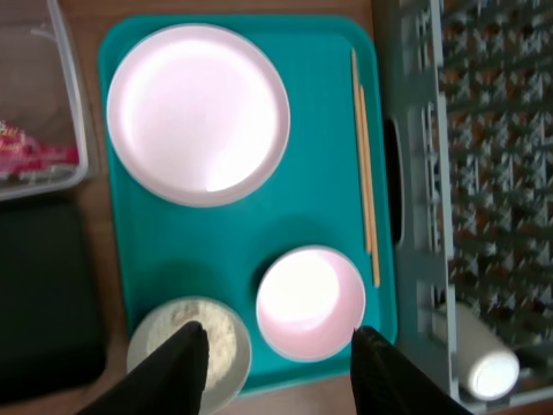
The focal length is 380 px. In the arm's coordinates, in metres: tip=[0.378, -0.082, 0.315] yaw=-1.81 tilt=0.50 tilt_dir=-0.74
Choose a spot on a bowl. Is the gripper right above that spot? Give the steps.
Bowl: pixel (311, 299)
Where the gripper would land: (204, 232)
Offset right in the image ≈ 0.118 m
Offset up in the image ≈ -0.075 m
Image right, in the arm's axes = (cos(yaw), sin(yaw)) = (cos(-1.81), sin(-1.81)) = (-0.237, -0.972)
Image up, in the arm's axes = (-sin(yaw), cos(yaw)) = (0.972, -0.237)
Move = offset right × image right + offset up × image up = 0.118 × (-0.237, -0.972) + (-0.075) × (0.972, -0.237) = (-0.101, -0.097) m
New position = tip + move = (0.378, -0.082) + (-0.101, -0.097) = (0.277, -0.179) m
Distance to move = √((-0.101)² + (-0.097)²) = 0.140 m
Lined up (within 0.02 m)? 0.140 ≥ 0.02, so no
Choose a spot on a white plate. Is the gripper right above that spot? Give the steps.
White plate: pixel (199, 108)
Where the gripper would land: (204, 232)
Offset right in the image ≈ -0.006 m
Offset up in the image ≈ 0.133 m
Image right, in the arm's axes = (cos(yaw), sin(yaw)) = (cos(-1.81), sin(-1.81)) = (-0.237, -0.972)
Image up, in the arm's axes = (-sin(yaw), cos(yaw)) = (0.972, -0.237)
Move = offset right × image right + offset up × image up = -0.006 × (-0.237, -0.972) + 0.133 × (0.972, -0.237) = (0.131, -0.026) m
New position = tip + move = (0.378, -0.082) + (0.131, -0.026) = (0.509, -0.108) m
Distance to move = √(0.131² + (-0.026)²) = 0.134 m
Lined up (within 0.02 m)? 0.134 ≥ 0.02, so no
